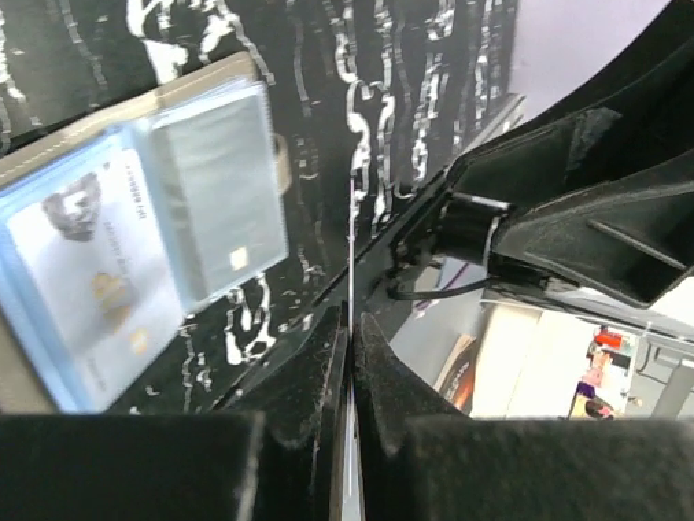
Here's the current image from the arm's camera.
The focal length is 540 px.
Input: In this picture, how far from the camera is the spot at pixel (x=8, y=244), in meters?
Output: The depth is 0.16 meters.
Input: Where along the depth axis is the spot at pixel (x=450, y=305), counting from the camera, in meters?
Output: I'd estimate 0.71 meters.
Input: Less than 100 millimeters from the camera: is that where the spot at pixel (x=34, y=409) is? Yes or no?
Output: no
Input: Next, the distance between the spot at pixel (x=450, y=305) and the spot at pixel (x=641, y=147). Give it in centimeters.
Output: Around 49 centimeters, point to point.
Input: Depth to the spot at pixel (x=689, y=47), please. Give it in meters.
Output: About 0.21 meters.
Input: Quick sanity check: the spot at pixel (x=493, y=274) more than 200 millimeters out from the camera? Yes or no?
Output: yes
